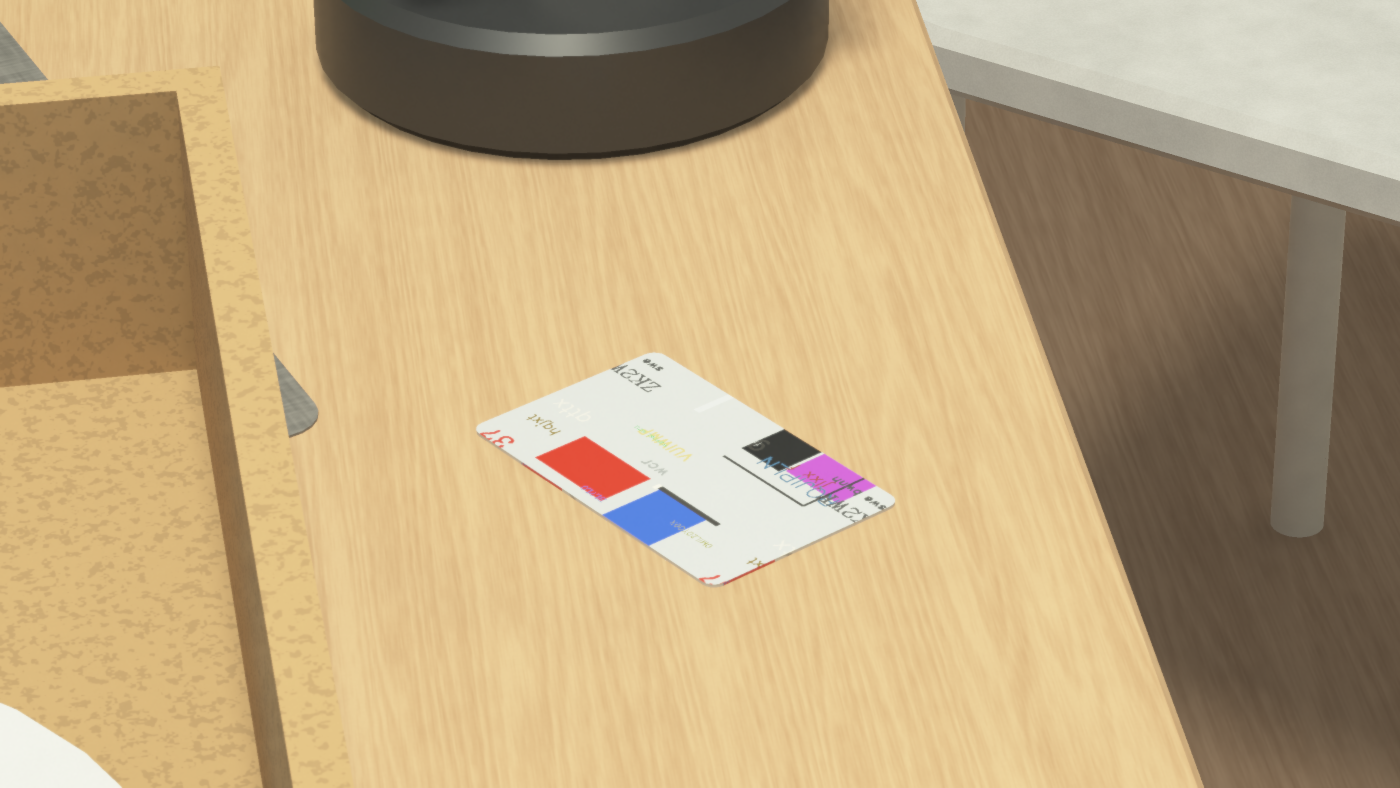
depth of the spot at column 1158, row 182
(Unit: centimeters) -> The spot at column 1158, row 182 sits about 281.6 centimeters away.
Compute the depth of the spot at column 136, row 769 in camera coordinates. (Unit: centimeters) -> I'd say 95.0 centimeters.
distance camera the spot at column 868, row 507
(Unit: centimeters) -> Looks like 103.8 centimeters.
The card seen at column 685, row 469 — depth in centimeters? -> About 105.2 centimeters from the camera.
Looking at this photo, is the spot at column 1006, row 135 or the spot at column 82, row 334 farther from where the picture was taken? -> The spot at column 1006, row 135 is further.
